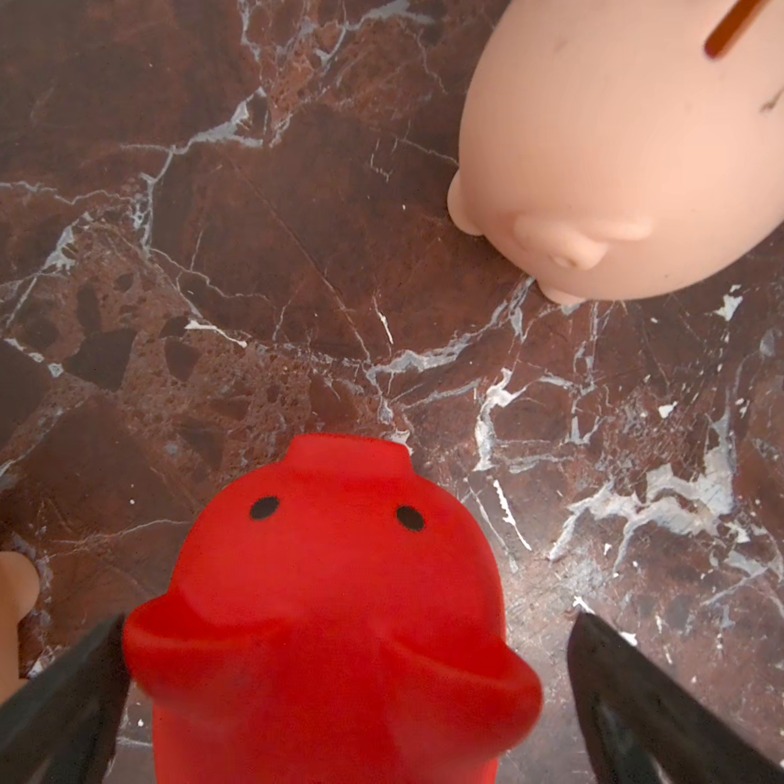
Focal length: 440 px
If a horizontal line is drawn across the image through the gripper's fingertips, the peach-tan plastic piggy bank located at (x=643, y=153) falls above it.
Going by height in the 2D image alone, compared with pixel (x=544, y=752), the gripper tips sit higher.
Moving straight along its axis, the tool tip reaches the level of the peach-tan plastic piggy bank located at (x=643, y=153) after 50 millimetres.
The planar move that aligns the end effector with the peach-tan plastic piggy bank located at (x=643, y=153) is 68 millimetres right and 88 millimetres up.
